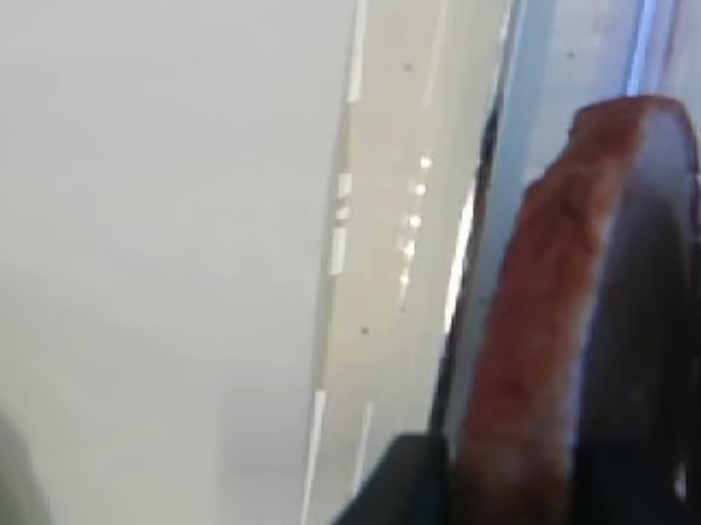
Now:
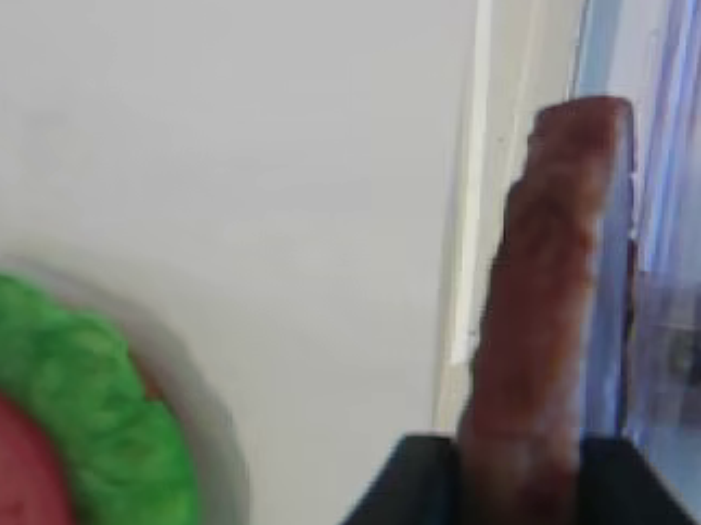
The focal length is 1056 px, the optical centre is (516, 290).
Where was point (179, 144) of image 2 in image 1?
out of view
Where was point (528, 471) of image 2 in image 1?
moved
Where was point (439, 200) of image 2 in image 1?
[318, 151]
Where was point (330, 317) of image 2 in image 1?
[164, 309]
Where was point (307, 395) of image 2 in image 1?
[132, 415]
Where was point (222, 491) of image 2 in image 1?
out of view
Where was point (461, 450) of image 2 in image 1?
on the gripper
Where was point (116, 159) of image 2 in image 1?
out of view
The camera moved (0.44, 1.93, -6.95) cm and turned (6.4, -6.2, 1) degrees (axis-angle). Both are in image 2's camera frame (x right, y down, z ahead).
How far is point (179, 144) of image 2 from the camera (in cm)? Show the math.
In image 1: out of view, so can't triangulate
Depth by eye: about 26.7 cm
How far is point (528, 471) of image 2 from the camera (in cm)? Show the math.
In image 1: it moved, so can't triangulate
Depth by eye: about 10.6 cm
